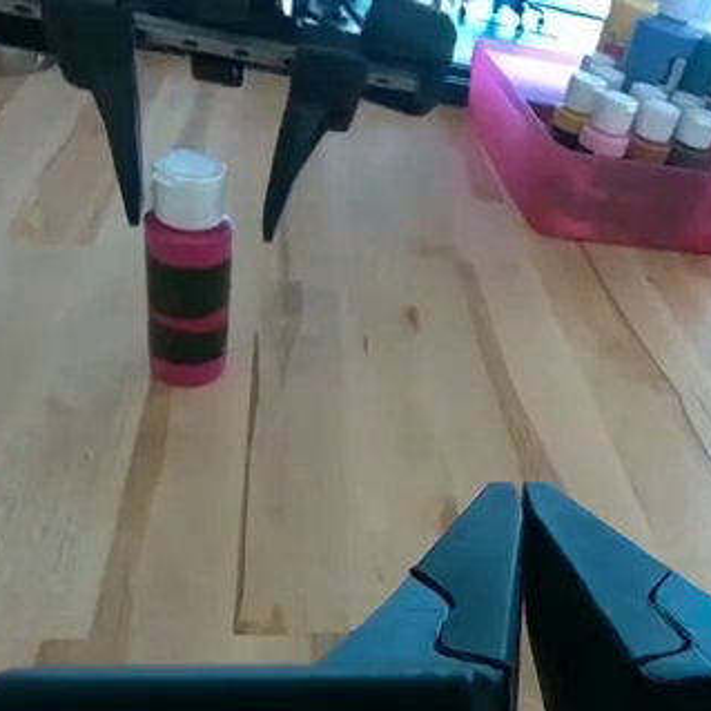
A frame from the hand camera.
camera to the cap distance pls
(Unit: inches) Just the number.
10.5
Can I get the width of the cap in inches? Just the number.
1.0
